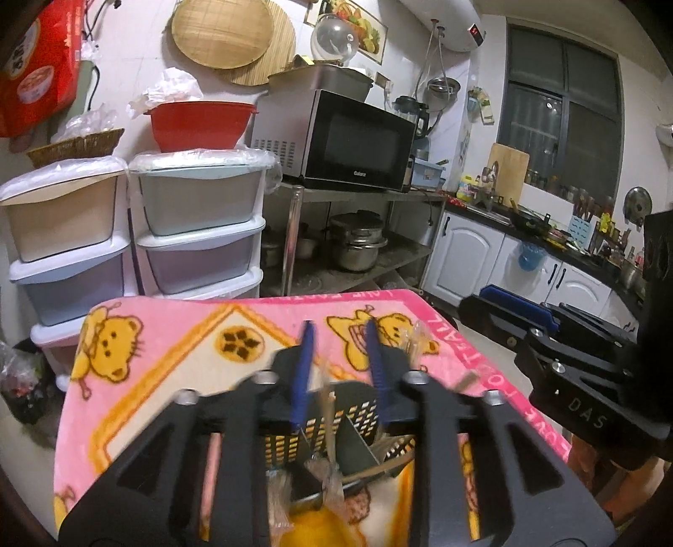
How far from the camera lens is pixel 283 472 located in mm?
226

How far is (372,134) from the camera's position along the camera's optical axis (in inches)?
28.32

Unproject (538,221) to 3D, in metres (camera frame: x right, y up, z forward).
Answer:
(1.185, 0.274, 1.165)

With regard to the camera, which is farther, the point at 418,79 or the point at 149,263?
the point at 418,79

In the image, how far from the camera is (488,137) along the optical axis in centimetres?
163.1

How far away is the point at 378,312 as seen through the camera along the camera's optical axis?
1.953ft

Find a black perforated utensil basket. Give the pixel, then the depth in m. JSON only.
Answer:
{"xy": [358, 415], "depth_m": 0.241}

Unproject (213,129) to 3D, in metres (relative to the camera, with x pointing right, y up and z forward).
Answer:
(-0.277, 0.314, 0.479)

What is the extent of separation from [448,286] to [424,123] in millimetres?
1061

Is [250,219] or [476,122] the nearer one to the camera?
[250,219]

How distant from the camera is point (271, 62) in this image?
2.328 ft

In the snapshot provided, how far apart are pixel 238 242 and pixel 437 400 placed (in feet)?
2.14

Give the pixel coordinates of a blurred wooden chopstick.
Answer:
(327, 421)

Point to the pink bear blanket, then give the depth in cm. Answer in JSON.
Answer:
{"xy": [168, 345], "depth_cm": 37.0}

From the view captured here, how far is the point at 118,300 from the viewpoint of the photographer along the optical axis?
0.40 m

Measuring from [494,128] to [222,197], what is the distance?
82.05 inches

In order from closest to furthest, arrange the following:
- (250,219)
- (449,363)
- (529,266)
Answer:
(449,363) → (250,219) → (529,266)

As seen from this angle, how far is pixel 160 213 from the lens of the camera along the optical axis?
45.1 cm

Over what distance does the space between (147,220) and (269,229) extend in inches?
24.44

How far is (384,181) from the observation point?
0.83 m
